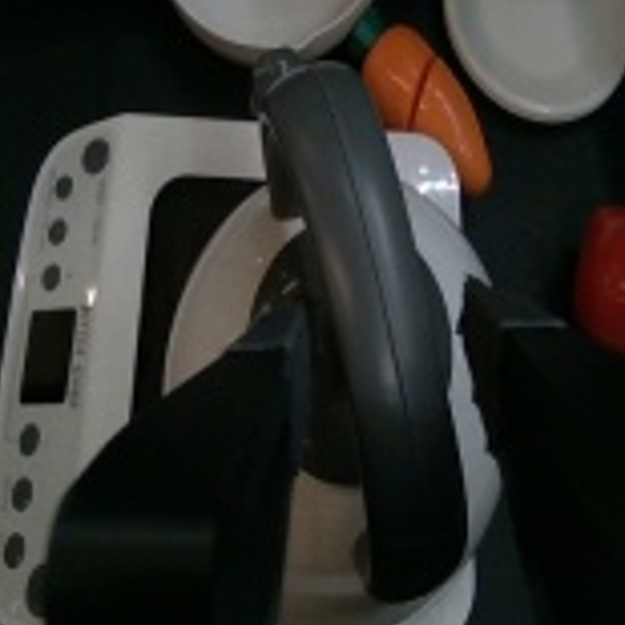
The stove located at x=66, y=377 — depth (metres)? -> Around 0.243 metres
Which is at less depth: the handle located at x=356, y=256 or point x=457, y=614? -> The handle located at x=356, y=256
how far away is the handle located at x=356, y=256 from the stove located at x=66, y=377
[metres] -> Around 0.161 metres
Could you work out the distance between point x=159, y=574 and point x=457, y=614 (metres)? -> Around 0.176 metres
